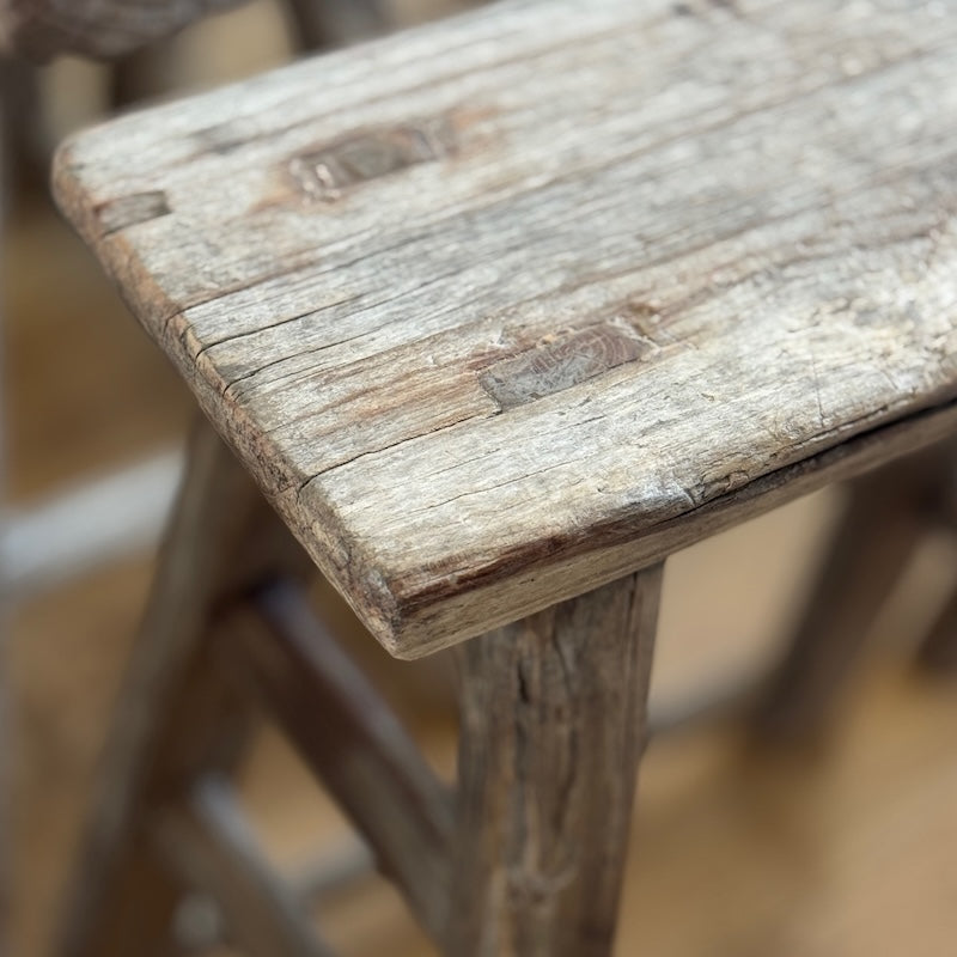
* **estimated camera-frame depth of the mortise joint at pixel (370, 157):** 51.9cm
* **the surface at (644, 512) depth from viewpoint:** 44.8cm
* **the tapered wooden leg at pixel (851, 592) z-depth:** 92.4cm
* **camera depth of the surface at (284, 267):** 49.0cm
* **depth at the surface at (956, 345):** 48.0cm
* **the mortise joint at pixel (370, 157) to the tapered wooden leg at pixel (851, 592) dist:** 47.5cm
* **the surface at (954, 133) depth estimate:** 52.7cm
